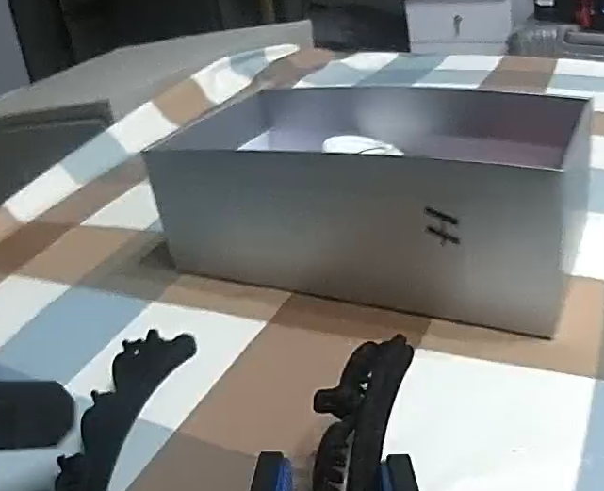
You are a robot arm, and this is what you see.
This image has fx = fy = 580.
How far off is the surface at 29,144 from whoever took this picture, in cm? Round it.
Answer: The surface at 29,144 sits about 63 cm away.
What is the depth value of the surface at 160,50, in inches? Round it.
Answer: It's about 31 in away.
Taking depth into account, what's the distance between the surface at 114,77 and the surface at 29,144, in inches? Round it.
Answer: I get 5 in.
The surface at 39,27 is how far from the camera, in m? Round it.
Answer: About 2.53 m.
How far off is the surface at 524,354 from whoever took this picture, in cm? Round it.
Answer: Somewhere near 19 cm.
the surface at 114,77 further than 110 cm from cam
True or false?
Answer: False.
